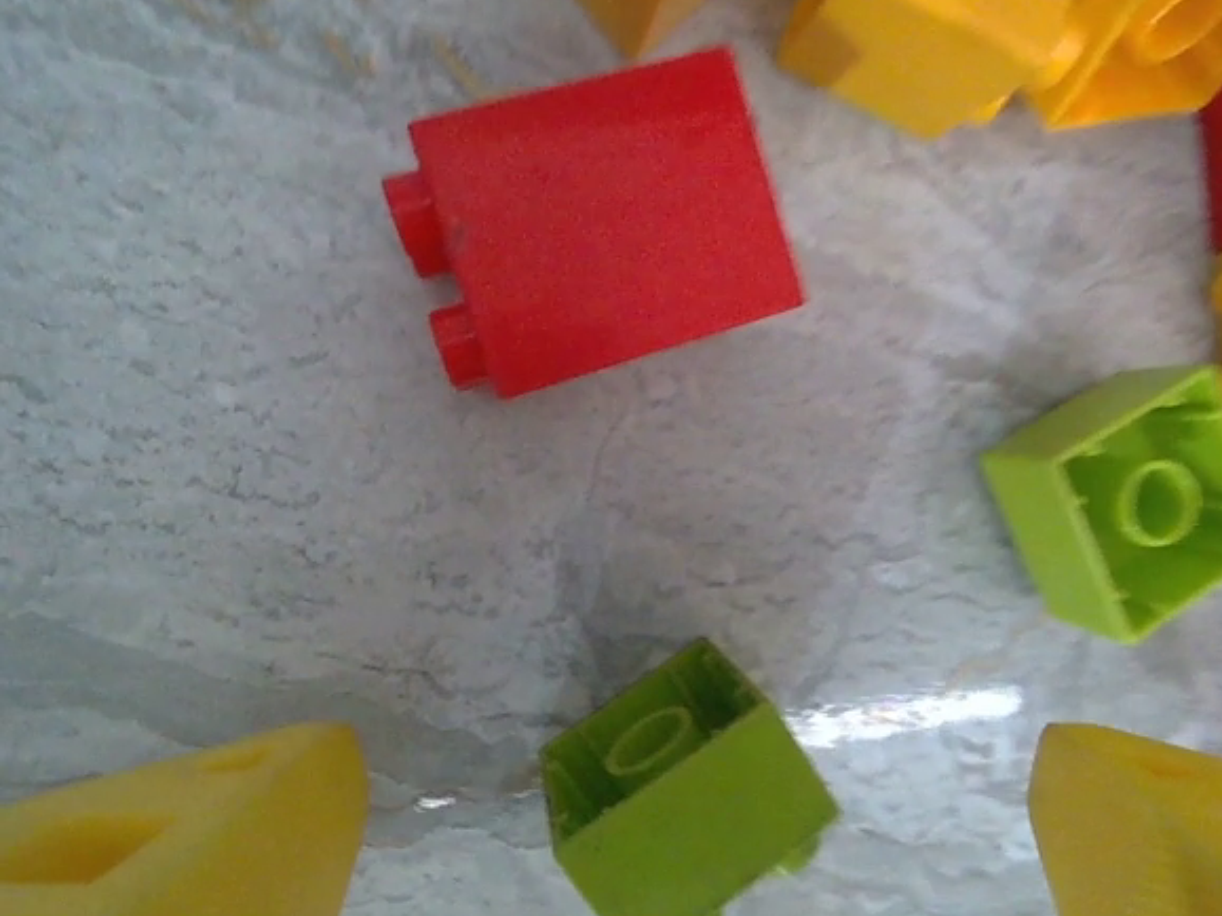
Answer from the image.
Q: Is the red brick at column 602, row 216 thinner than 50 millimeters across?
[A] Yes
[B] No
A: A
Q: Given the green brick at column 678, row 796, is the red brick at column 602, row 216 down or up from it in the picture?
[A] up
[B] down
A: A
